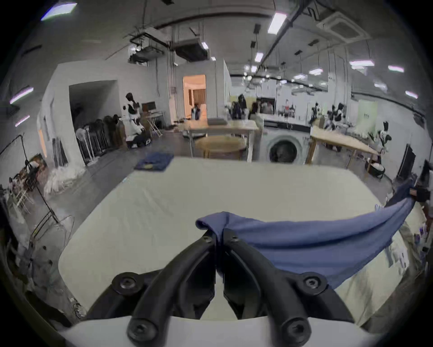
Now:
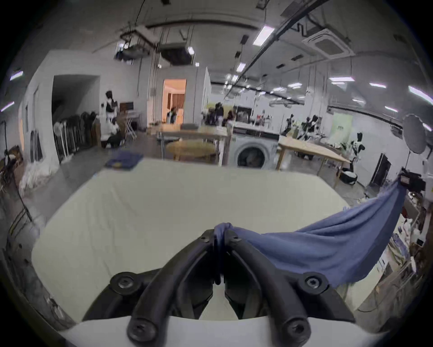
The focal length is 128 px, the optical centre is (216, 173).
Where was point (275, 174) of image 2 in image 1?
[310, 169]
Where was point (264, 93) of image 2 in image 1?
[285, 81]
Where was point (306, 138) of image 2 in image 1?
[333, 128]
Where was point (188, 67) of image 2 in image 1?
[205, 62]
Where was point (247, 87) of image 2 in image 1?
[267, 76]
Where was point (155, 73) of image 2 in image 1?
[172, 71]
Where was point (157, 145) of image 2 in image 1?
[185, 142]
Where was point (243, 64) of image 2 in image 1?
[261, 54]
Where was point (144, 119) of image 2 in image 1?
[168, 117]
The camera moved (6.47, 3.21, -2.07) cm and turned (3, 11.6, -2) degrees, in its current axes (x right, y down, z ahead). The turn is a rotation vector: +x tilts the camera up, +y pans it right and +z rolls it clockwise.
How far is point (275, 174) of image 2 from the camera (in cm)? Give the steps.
Match in image 1: (310, 169)
Lens distortion: too large to triangulate
Estimated depth ≈ 100.4 cm
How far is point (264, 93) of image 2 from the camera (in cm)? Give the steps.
Match in image 1: (285, 81)
Lens distortion: too large to triangulate
Estimated depth ≈ 618.6 cm
